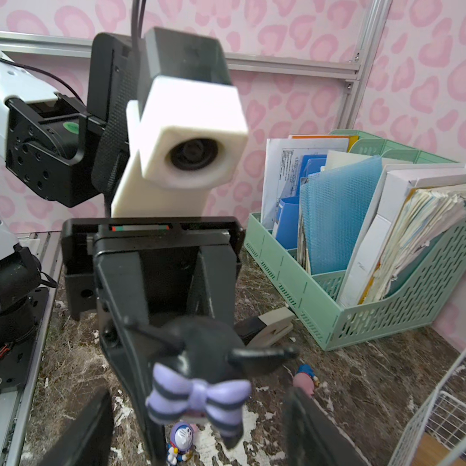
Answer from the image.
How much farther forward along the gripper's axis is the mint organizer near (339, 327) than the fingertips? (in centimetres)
Roughly 29.9 centimetres.
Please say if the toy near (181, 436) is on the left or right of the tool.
Left.
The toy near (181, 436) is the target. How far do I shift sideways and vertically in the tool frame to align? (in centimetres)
2.0 centimetres left and 26.0 centimetres down.
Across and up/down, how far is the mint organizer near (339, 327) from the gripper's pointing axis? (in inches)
9.0 inches right and 9.4 inches down.
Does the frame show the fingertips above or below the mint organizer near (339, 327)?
Below.
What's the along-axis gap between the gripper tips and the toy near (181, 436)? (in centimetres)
Roughly 14.6 centimetres.
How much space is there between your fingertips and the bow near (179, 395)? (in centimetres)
Roughly 1.6 centimetres.
